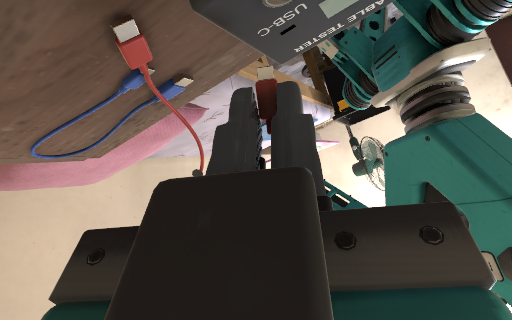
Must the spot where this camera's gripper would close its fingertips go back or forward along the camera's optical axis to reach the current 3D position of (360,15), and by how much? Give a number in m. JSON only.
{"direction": "forward", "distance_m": 0.020}

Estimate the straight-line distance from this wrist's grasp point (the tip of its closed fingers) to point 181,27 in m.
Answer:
0.083

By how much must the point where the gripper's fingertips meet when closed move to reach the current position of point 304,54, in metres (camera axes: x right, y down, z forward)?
(0.338, -0.724, 2.009)

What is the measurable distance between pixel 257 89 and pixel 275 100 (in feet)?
0.035

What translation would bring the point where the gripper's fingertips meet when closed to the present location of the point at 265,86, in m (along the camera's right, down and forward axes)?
(-0.002, -0.011, -0.003)

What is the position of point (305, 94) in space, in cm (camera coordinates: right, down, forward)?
(26.8, -35.5, 165.1)

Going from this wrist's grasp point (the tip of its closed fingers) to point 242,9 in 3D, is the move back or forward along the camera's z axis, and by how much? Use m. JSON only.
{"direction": "back", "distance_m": 0.020}

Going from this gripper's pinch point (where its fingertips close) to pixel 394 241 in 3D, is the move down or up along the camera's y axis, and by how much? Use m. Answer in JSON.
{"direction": "down", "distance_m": 0.044}

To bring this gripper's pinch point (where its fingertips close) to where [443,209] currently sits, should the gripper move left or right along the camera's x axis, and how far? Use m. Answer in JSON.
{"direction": "right", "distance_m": 0.036}

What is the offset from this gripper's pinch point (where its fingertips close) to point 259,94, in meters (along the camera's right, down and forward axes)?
(-0.005, -0.007, -0.001)

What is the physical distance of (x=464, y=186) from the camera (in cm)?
44.7

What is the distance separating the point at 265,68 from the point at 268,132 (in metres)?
0.032

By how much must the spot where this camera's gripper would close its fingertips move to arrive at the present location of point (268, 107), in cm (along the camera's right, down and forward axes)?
(0.0, 0.0, 0.0)

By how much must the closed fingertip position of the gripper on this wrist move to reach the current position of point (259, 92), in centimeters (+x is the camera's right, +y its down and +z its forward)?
(-0.5, -0.8, -0.1)

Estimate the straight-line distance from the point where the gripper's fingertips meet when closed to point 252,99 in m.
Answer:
0.016

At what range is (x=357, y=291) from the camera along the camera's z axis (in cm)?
6.0

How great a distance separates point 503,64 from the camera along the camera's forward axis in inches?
87.88

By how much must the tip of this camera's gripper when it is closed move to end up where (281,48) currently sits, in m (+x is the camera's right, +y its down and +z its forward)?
(0.009, -0.041, 0.028)

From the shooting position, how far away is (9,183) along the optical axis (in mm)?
833
